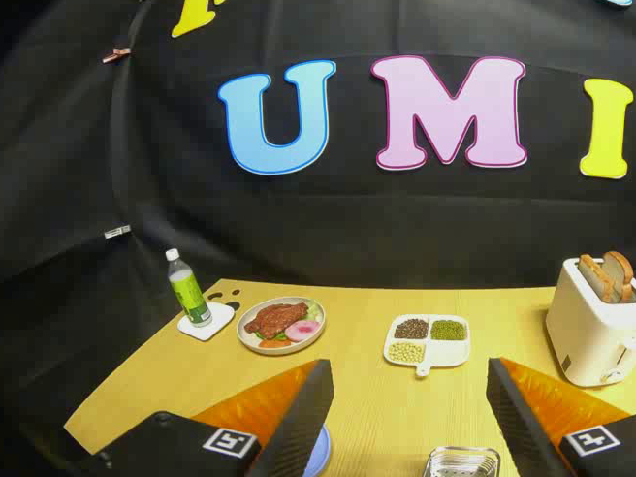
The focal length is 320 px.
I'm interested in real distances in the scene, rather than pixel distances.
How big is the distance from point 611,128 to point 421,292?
68.0cm

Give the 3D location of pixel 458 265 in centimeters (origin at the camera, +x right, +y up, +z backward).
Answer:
(34.2, -7.7, -72.7)

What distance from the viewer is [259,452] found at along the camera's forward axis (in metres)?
0.073

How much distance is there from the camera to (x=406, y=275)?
784mm

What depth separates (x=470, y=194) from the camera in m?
0.654

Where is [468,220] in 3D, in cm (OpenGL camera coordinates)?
(34.7, 5.0, -67.7)

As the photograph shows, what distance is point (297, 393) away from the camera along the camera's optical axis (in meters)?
0.113

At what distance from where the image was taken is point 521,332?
1.609 ft

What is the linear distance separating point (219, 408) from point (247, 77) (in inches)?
33.58

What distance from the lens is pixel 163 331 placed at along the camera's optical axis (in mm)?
740

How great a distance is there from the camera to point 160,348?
26.03 inches

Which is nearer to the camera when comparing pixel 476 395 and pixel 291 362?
pixel 476 395

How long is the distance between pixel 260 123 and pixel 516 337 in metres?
0.810

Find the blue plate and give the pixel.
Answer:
[316,454]

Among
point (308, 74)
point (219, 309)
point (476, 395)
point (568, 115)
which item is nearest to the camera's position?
point (476, 395)

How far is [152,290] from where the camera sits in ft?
3.547

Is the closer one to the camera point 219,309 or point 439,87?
point 439,87

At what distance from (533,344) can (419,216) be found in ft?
1.372
